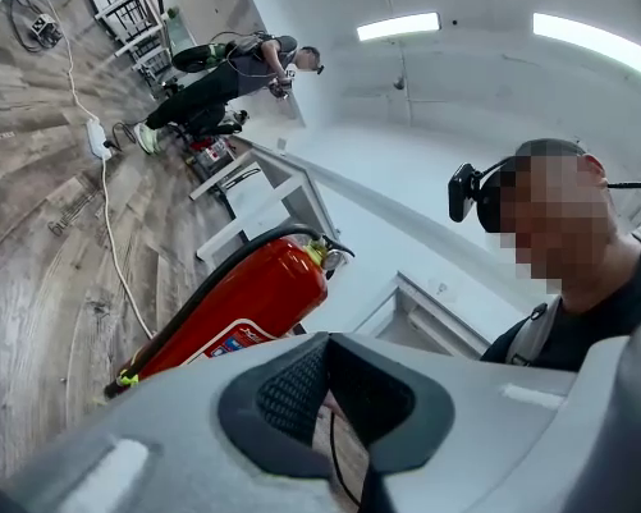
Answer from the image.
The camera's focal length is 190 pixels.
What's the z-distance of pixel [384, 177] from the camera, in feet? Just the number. 6.6
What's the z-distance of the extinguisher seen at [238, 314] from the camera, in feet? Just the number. 0.8
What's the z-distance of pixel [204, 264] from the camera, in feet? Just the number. 3.1
